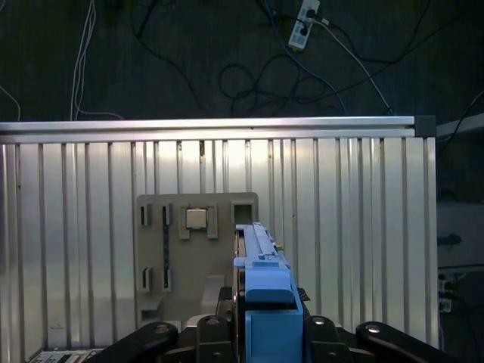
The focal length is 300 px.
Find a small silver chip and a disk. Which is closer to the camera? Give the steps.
Small silver chip: pixel (197, 220), depth ~ 50.2 cm
Disk: pixel (262, 294), depth ~ 11.3 cm
Compare the depths: 11.3 < 50.2
Answer: disk
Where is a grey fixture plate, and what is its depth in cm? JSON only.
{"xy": [159, 249], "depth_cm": 51.3}
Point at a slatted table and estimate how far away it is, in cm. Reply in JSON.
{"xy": [363, 227], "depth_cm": 53.1}
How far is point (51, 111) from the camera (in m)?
1.353
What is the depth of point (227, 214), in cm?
51.5
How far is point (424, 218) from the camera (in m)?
0.533
